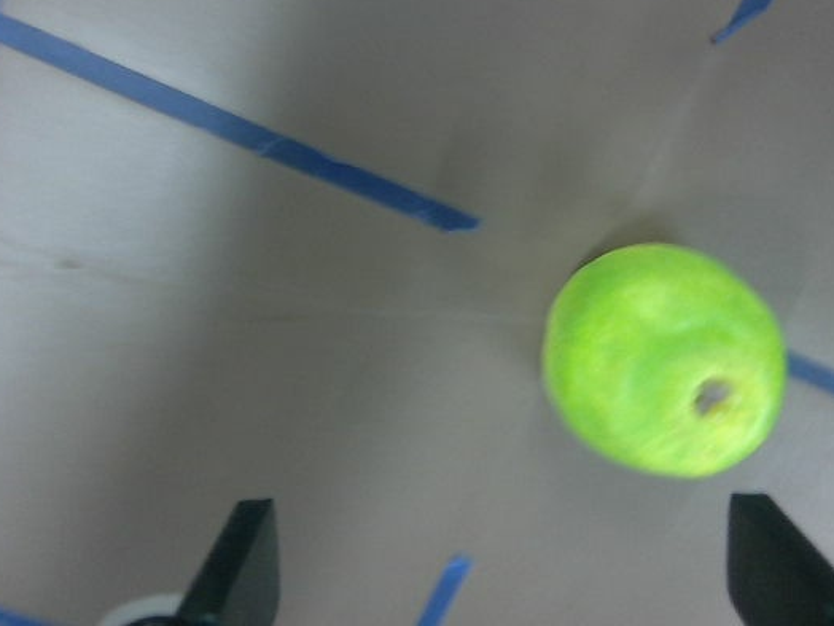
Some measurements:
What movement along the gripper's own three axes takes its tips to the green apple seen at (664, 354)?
right by 6.1cm; up by 1.3cm; forward by 8.5cm

